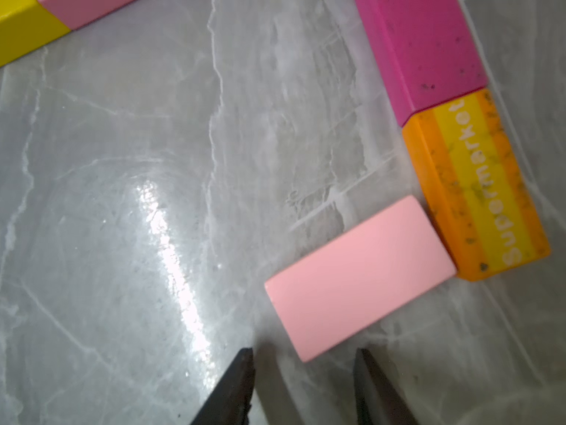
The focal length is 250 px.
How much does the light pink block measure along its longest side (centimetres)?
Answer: 6.0 cm
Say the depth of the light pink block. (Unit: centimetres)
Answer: 8.5 cm
